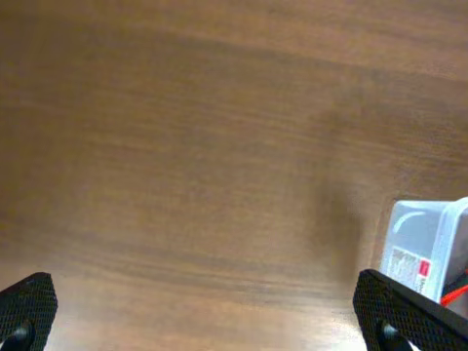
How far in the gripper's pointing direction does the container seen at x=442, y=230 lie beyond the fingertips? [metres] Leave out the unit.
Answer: 0.138
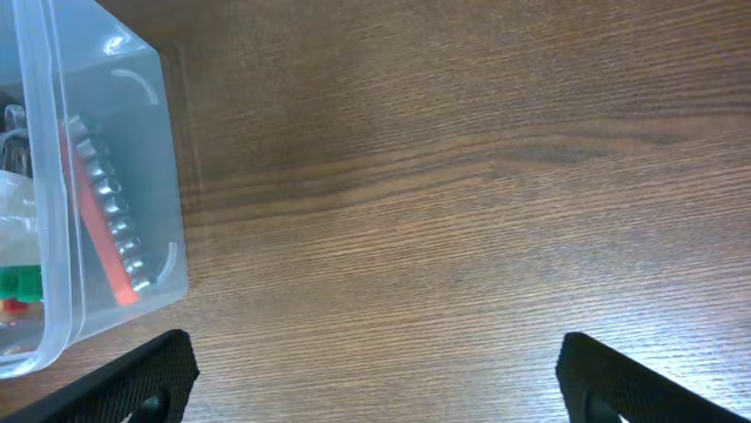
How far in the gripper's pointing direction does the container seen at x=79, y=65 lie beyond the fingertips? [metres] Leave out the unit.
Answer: 0.195
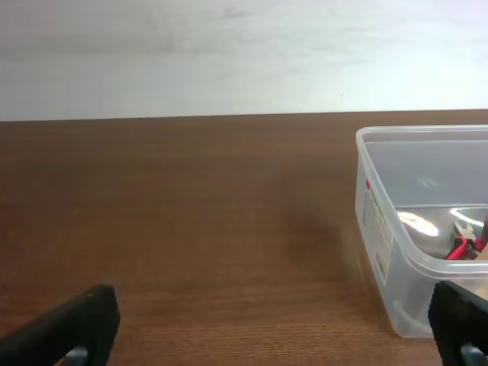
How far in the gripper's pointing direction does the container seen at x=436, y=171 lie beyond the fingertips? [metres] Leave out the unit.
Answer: 0.260
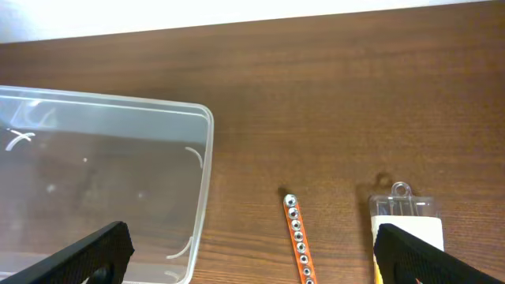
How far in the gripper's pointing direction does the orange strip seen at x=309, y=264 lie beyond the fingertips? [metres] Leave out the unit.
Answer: 0.141
